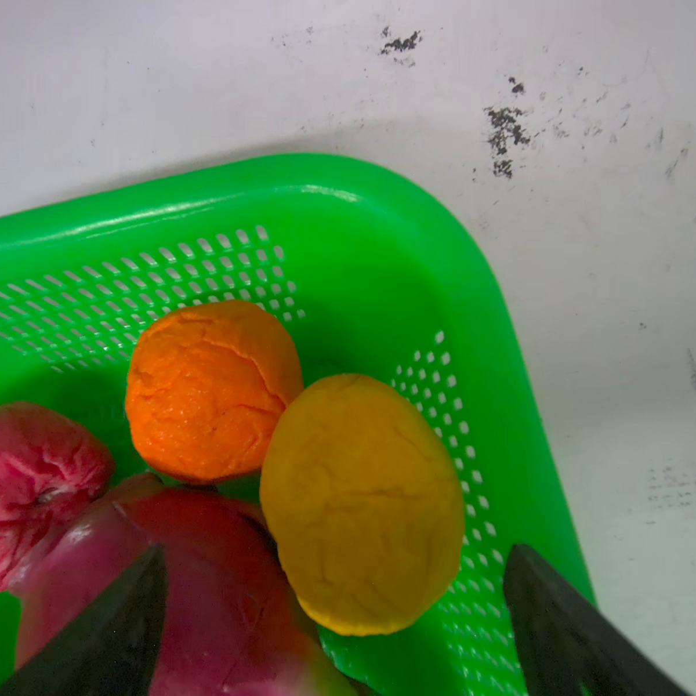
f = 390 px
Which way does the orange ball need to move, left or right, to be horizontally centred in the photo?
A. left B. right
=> B
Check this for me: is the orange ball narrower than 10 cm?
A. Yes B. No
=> A
